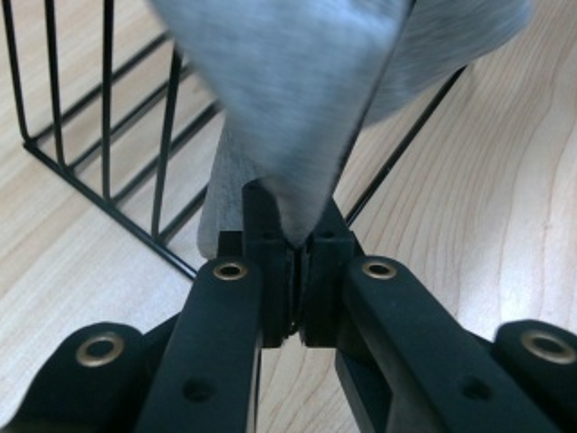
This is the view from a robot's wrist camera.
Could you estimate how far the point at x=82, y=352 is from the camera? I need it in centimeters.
Roughly 5.5 cm.
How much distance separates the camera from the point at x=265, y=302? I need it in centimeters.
Roughly 8.4 cm.
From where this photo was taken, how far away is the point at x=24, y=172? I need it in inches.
Roughly 7.4 in.
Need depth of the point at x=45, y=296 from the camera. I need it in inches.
Roughly 6.3 in.
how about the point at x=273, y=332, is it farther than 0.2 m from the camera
No.
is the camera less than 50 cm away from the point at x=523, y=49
Yes.
